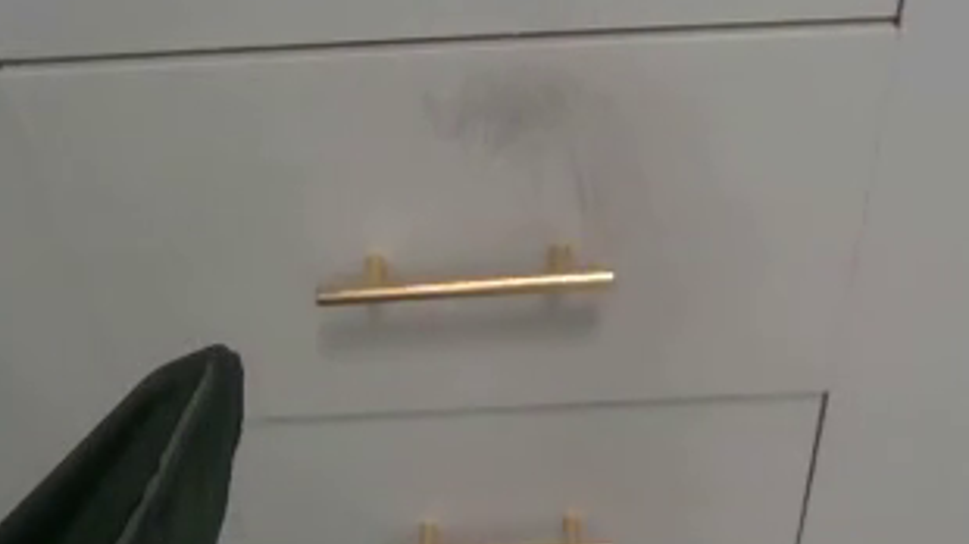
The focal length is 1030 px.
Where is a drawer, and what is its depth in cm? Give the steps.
Position in the image: (664, 154)
Opposite edges: (71, 244), (861, 208)
Size in the image = √((861 - 71)² + (244 - 208)²) = 791 px
Real size ≈ 38.8 cm
Distance = focal length × real size / size in the image = 1030 × 38.8 / 791 = 50.5 cm
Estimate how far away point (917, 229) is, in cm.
51.6
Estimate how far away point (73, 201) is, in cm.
48.4
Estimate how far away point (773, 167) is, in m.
0.483
